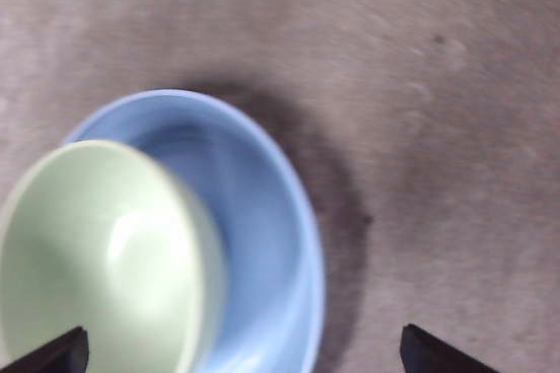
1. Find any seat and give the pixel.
I can't find the seat in this picture.
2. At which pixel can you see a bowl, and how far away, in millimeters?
(93, 288), 275 mm
